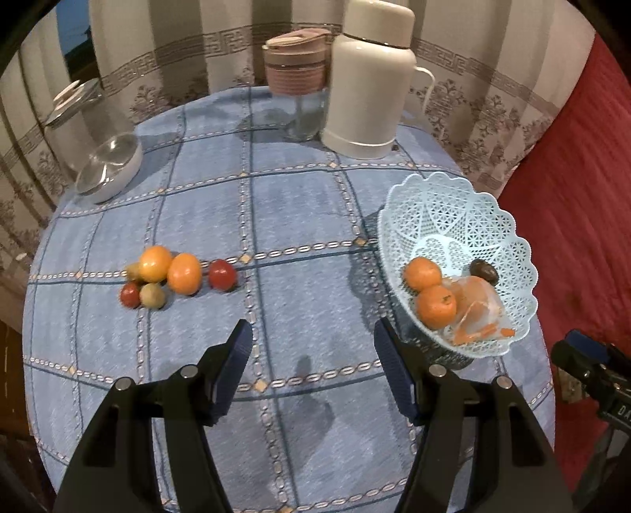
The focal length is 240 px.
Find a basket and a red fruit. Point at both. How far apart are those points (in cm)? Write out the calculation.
Basket: pixel (508, 252), depth ≈ 23.8 cm
Red fruit: pixel (222, 275), depth ≈ 21.7 cm
Gap in the image plane ≈ 33.8 cm
Depth gap = 23.8 − 21.7 = 2.1 cm
Distance = √(gap in the image plane² + depth gap²) = √(33.8² + 2.1²) = 33.9 cm
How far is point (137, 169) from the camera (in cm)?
31.2
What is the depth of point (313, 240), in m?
0.263
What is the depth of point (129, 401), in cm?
5.2
